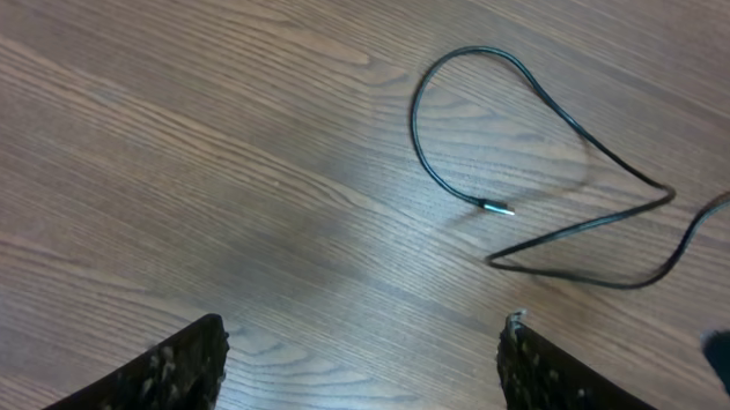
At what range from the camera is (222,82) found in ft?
1.15

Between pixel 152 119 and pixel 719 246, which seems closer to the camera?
pixel 152 119

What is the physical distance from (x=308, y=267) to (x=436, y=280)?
12.3 centimetres

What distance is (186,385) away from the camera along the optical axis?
3.08 inches

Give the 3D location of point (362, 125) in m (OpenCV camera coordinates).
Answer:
(-0.002, -0.075, 0.355)

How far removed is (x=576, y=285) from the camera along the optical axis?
14.48 inches

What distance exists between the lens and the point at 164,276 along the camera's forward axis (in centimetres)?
35.0

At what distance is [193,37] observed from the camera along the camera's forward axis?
34.8cm

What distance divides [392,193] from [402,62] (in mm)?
124

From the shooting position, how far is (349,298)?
35.8cm

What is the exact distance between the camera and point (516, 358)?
0.09 m

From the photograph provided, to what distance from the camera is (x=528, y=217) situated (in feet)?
1.20

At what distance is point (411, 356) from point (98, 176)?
0.34 metres

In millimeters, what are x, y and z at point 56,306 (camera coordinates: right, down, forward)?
(-286, 94, 347)

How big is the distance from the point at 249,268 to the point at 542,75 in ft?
1.10

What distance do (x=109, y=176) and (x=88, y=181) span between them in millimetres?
20

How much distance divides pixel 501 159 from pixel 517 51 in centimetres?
10.7

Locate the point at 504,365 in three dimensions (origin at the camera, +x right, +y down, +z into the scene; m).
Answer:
(0.035, 0.040, 0.093)

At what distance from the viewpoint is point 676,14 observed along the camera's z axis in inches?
14.45

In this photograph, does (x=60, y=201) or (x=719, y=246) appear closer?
(x=60, y=201)
